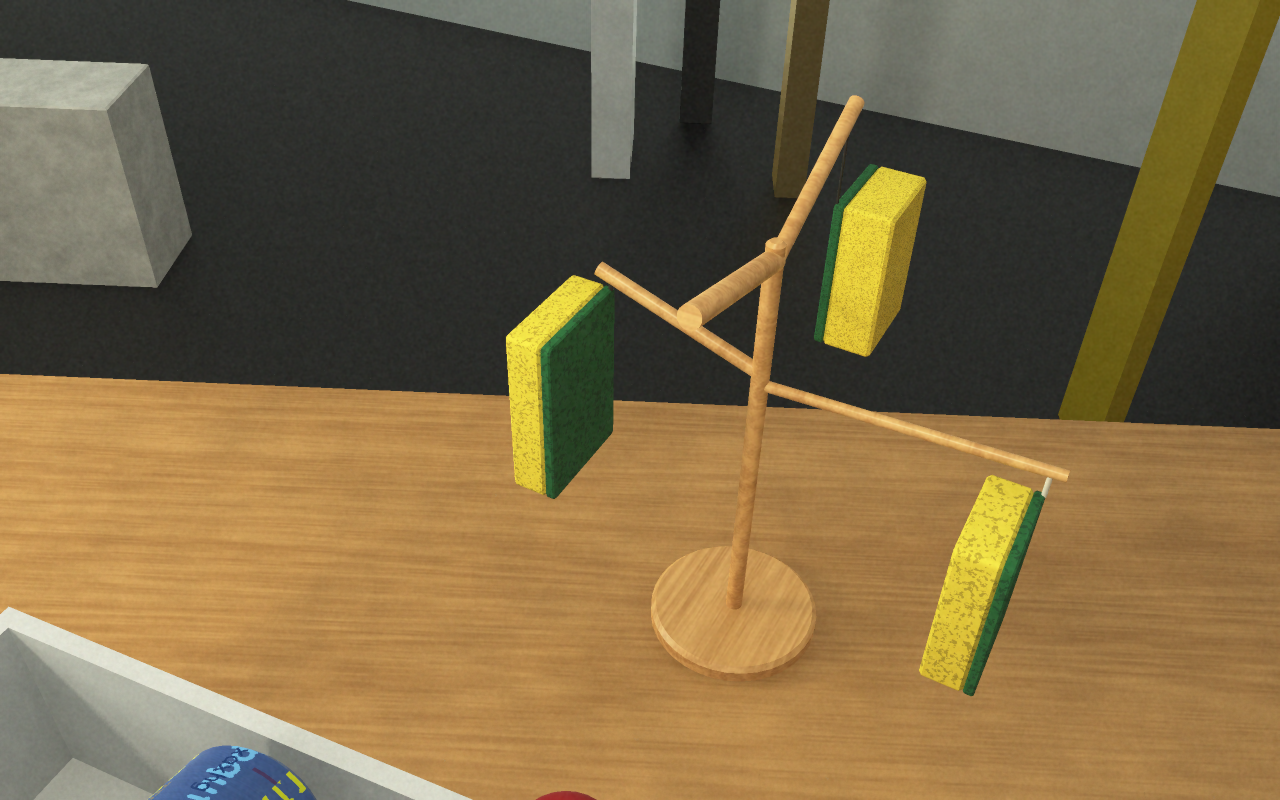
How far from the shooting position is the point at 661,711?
70.6cm

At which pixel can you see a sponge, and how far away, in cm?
[561, 384], 63.4 cm

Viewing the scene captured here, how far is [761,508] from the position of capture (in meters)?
0.848

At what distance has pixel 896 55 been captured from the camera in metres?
3.381

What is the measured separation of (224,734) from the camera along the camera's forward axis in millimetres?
564

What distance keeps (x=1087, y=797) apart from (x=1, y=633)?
23.93 inches

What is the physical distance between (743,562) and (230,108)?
10.283ft

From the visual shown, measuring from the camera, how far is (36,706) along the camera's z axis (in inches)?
24.72

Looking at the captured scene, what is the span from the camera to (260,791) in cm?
49.0

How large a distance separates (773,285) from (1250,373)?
2308 millimetres

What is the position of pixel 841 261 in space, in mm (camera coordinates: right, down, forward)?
(121, -83, 682)

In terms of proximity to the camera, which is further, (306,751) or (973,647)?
(973,647)

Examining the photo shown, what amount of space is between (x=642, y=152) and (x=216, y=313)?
50.52 inches

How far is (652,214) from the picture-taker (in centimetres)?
298.7

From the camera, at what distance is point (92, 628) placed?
745 millimetres

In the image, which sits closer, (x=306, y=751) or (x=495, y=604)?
(x=306, y=751)

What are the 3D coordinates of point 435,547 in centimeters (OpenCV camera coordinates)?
(-14.5, 10.5, 80.8)

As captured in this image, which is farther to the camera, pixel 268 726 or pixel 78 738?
pixel 78 738
